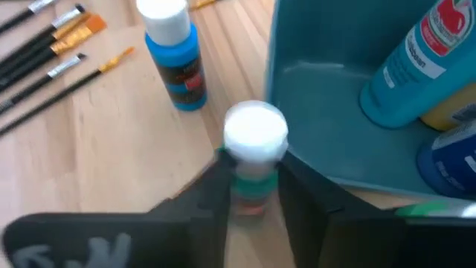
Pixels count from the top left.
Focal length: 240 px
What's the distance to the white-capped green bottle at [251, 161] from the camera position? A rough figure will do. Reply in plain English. The white-capped green bottle at [251, 161] has a depth from the camera of 10 centimeters.
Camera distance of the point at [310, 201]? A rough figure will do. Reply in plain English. The estimated depth of the point at [310, 201] from the camera is 7 centimeters.
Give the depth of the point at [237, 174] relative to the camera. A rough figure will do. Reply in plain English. Relative to the camera, the point at [237, 174] sits at a depth of 11 centimeters.
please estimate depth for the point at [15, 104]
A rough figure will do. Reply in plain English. The point at [15, 104] appears at a camera distance of 21 centimeters.
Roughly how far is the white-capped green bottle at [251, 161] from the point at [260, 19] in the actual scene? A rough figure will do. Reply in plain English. Going straight from the white-capped green bottle at [251, 161] to the point at [260, 19] covers 21 centimeters.
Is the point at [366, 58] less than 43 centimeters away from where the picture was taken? Yep.
